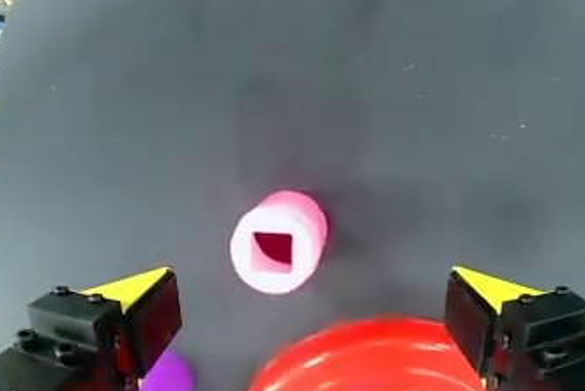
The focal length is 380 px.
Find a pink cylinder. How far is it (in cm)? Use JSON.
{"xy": [278, 243], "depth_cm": 14.4}
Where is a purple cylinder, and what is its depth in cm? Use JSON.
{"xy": [167, 384], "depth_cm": 16.3}
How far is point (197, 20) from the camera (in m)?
0.20
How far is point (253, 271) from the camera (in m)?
0.14
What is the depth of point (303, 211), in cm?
15.6
